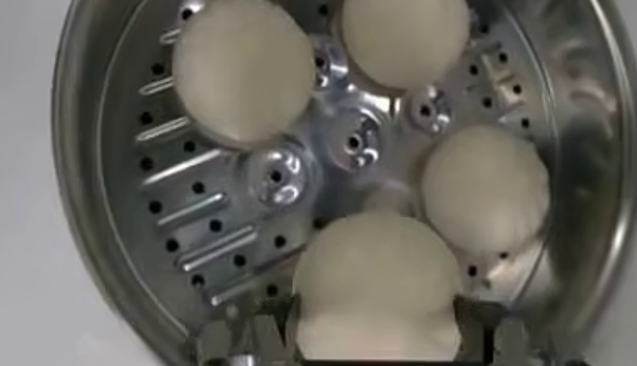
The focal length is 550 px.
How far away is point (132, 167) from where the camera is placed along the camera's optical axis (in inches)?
11.57

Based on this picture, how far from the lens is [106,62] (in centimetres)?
28.3

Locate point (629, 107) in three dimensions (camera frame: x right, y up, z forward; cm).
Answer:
(16.8, 4.0, 28.3)

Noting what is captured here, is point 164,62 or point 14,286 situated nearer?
point 164,62

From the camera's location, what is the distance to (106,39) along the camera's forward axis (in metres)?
0.27

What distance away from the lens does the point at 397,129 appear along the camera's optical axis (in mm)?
330

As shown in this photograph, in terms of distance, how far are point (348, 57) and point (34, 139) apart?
0.845 ft

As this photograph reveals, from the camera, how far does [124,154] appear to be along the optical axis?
11.53 inches

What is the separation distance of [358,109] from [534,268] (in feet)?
0.47

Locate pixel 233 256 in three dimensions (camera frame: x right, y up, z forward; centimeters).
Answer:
(-4.6, -4.0, 30.2)

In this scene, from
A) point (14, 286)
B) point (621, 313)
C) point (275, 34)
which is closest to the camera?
point (275, 34)

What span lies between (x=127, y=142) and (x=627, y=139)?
26.7cm

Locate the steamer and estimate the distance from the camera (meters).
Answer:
[614, 87], 0.292 meters

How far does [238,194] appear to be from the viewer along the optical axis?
0.31 meters

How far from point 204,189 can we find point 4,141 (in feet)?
0.70

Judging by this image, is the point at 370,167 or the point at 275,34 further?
the point at 370,167

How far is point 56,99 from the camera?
0.23 metres

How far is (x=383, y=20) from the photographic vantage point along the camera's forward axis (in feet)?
0.97
